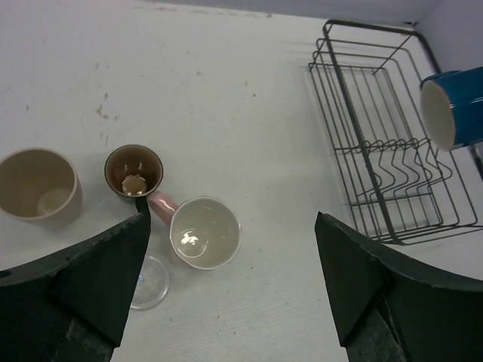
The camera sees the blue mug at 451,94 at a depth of 301 mm.
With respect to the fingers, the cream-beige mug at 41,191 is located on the left.
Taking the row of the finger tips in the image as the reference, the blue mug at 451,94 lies above it.
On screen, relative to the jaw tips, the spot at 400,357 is lower.
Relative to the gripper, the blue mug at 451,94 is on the right.
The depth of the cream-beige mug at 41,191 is 373 mm.
